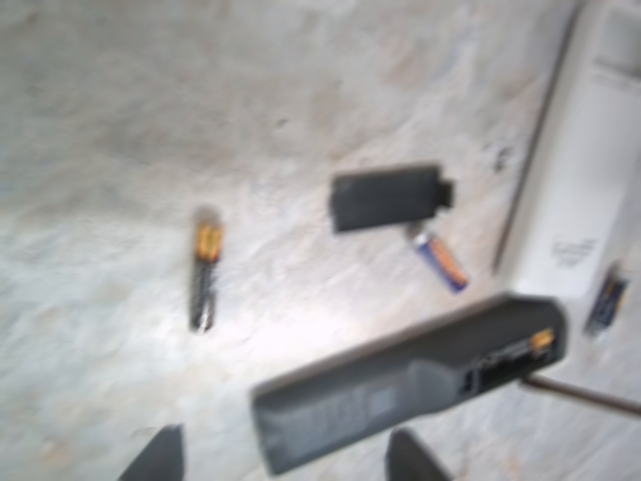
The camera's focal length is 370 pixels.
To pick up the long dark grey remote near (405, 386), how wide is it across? Around 40 mm, I'd say.
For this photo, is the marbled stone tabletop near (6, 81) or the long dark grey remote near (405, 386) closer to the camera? Going with the marbled stone tabletop.
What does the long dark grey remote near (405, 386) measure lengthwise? Roughly 175 mm.
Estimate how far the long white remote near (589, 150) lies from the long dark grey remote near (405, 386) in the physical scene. My estimate is 138 mm.
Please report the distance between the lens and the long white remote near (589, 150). 174 mm, roughly.
